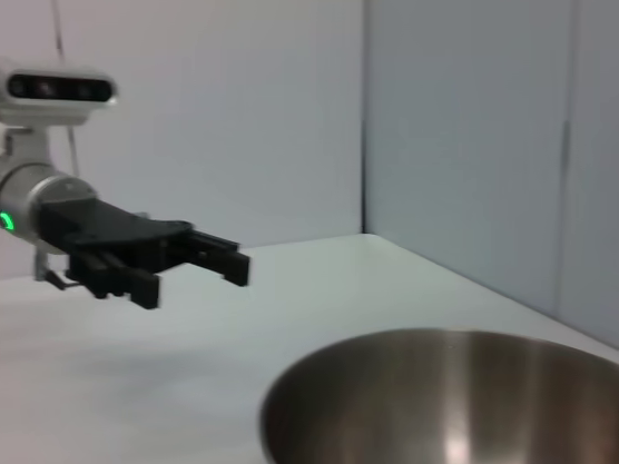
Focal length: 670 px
does the camera sit more than 0.29 meters from point 529,210
Reply YES or NO. -> YES.
Has the bowl near 441,412 got more than 0.8 meters of space between it and the camera? Reply YES or NO. -> NO.
Work out how far point 85,438 is from the camera's viewpoint. -> Looks like 0.489 meters.
What distance separates point 550,109 from the camera? -> Point 550,109 sits about 0.664 meters away.
distance from camera to point 186,201? -> The camera is 0.923 meters from point 186,201.
For this image, determine the depth of point 565,173. -> It's about 0.656 meters away.
